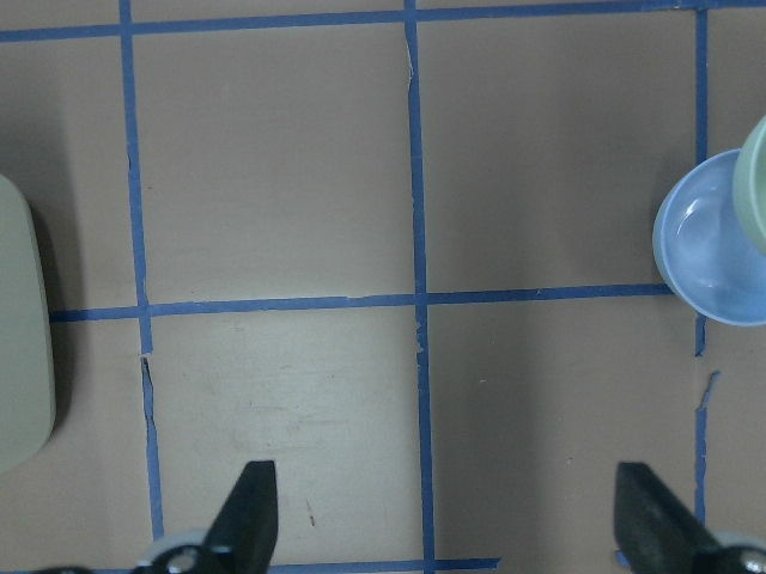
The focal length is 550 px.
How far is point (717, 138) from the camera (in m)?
0.470
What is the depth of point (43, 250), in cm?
48.9
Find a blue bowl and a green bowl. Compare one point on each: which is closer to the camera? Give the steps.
Blue bowl: at (711, 266), depth ~ 46.7 cm
Green bowl: at (748, 191), depth ~ 36.5 cm
Comparison: 36.5 < 46.7
Closer: green bowl
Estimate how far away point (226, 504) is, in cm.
12.5
